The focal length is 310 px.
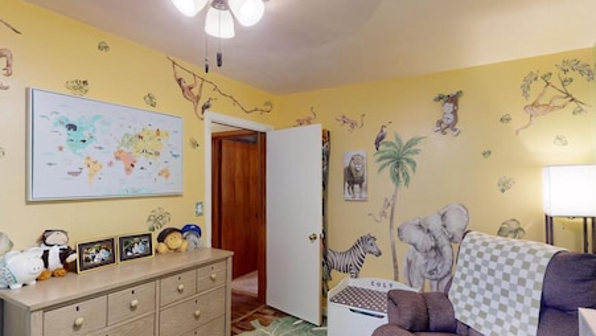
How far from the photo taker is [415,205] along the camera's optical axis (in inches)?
103

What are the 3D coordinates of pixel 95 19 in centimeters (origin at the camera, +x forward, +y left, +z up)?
(204, 115, 86)

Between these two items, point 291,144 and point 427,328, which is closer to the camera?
point 427,328

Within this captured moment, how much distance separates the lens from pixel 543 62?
207cm

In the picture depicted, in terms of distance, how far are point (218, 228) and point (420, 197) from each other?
2.72 m

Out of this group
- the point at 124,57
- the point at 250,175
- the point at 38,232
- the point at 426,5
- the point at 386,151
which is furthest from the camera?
the point at 250,175

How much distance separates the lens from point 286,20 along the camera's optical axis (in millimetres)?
1841

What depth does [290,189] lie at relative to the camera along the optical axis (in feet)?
10.4

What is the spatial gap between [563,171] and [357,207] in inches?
66.1

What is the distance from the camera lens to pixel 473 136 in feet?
7.75

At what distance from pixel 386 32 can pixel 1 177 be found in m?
2.24

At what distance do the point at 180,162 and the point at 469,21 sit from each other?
2255mm

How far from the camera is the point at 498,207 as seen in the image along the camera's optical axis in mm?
2223

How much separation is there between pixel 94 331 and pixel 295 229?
173 centimetres

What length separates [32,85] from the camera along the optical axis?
1.92 metres

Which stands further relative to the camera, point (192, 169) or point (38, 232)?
point (192, 169)

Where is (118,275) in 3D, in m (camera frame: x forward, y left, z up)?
(1.89, 0.98, -0.61)

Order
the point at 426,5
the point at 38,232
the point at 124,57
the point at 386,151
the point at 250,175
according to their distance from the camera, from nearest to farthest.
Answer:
the point at 426,5, the point at 38,232, the point at 124,57, the point at 386,151, the point at 250,175

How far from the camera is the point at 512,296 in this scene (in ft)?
5.04

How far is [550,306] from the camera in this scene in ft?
4.72

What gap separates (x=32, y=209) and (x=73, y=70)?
0.82m

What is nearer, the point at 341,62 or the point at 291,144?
the point at 341,62

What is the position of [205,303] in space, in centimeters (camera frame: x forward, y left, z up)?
(221, 61, -94)
